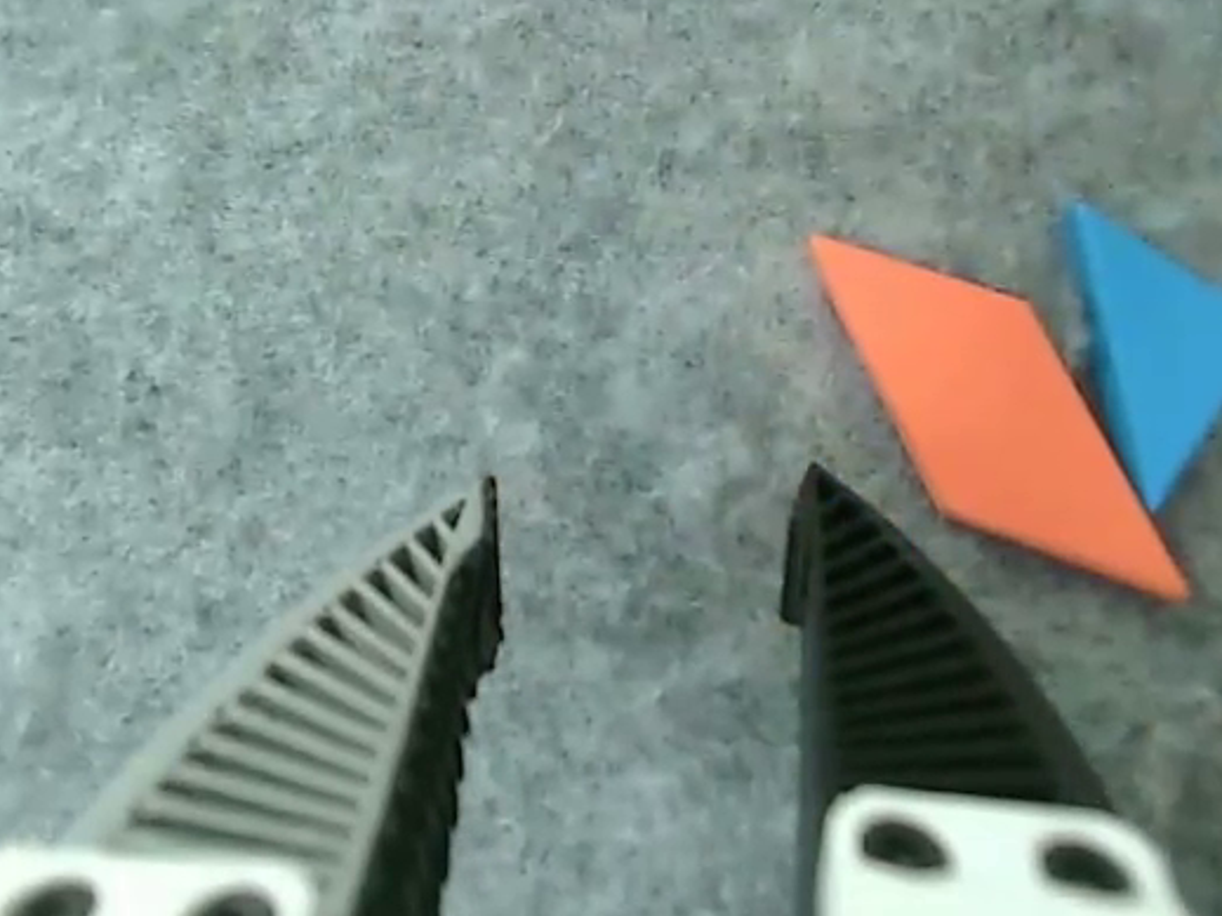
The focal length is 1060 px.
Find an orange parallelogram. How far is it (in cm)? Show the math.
Location: (1008, 448)
Edges: (916, 465), (1069, 378)
Size in pixels = √((1069 − 916)² + (465 − 378)²) = 176 px
Physical size ≈ 2.6 cm
Distance from the camera = focal length × physical size / size in pixels = 1060 × 2.6 / 176 = 15.7 cm
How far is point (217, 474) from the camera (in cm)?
18.1
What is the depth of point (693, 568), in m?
0.169
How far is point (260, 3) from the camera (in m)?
0.201
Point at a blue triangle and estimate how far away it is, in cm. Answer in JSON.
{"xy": [1176, 342], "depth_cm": 15.9}
